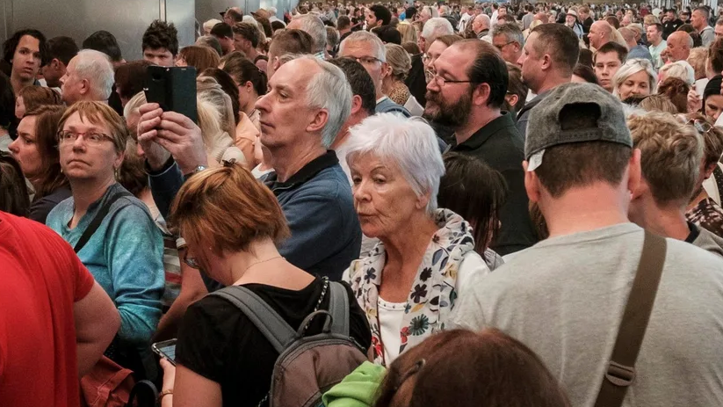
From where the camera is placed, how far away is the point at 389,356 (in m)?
3.02

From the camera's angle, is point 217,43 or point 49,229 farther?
point 217,43

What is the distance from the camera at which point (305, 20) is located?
11.3 m

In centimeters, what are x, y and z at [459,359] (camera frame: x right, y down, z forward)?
(15, 23, 176)

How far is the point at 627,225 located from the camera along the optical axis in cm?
222

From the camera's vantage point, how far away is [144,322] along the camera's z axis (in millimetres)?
3557

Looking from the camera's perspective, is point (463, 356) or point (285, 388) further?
point (285, 388)

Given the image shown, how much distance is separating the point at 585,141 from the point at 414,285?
0.98 m

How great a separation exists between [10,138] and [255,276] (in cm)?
380

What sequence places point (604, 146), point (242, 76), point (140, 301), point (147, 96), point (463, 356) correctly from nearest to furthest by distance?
1. point (463, 356)
2. point (604, 146)
3. point (140, 301)
4. point (147, 96)
5. point (242, 76)

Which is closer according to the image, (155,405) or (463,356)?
(463,356)

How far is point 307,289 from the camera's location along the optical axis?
2777 mm

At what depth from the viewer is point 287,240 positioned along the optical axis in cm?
368

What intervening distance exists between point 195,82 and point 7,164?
757mm

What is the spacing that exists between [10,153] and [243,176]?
226 cm

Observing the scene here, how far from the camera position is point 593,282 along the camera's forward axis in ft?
6.99

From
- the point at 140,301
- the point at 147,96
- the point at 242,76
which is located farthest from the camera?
the point at 242,76

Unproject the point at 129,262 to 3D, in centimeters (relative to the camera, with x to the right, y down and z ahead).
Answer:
(-72, 18, 369)

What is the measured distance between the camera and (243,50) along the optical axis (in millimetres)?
10771

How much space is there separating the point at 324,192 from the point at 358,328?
1117mm

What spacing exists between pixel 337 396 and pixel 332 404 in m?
0.04

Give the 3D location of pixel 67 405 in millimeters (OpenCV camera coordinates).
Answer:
(-673, 462, 2692)

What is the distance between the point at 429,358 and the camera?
5.86 feet
